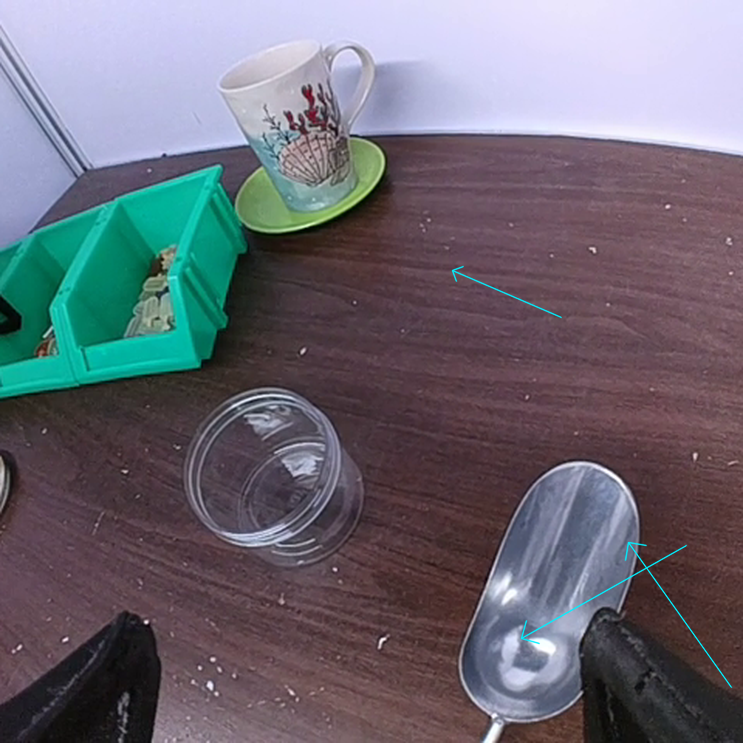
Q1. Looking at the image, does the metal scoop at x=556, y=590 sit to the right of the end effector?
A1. yes

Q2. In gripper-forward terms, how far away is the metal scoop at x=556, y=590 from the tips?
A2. 8.0 cm

